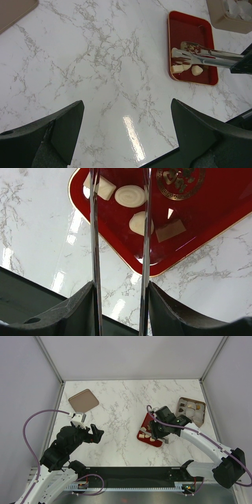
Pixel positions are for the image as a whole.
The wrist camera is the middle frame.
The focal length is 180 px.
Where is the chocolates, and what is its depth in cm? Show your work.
Position in the image: (129, 196)
Edges: (114, 196), (144, 196)
Apparent size = 144 - 114 = 30 px
Real size ≈ 3.6 cm
Depth = focal length * real size / apparent size = 180 * 3.6 / 30 = 21.6 cm
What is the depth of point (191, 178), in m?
0.21
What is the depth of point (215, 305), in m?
0.27
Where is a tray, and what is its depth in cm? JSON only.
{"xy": [215, 201], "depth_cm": 21.5}
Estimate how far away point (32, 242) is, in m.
0.28
